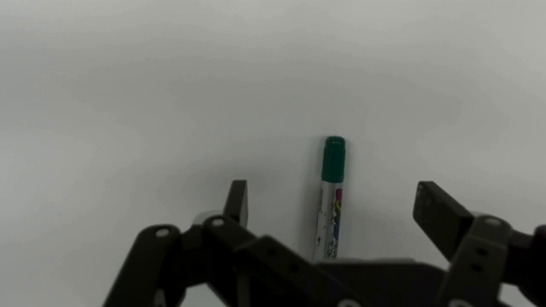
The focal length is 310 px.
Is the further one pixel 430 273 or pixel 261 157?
pixel 261 157

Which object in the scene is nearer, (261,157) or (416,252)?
(261,157)

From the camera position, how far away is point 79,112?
236 millimetres

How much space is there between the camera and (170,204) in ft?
0.833

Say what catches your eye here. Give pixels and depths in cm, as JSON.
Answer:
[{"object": "marker", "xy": [333, 166], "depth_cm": 23.5}]

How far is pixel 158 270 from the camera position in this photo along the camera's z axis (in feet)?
0.294

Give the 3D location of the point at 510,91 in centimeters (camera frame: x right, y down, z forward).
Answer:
(18.0, -4.9, 23.9)

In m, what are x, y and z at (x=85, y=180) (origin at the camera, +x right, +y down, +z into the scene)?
(-0.149, 0.020, 0.248)

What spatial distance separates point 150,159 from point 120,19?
0.103 metres

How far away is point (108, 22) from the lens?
222 mm

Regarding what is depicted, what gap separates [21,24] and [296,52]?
0.644 ft

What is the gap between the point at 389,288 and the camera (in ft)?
0.282

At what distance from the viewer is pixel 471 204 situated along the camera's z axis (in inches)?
10.18

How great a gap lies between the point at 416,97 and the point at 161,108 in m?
0.194

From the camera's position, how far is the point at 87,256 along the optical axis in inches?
10.41

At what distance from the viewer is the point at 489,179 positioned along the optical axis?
254 millimetres

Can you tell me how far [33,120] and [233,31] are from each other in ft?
0.544

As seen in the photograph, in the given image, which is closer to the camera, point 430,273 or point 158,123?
point 430,273
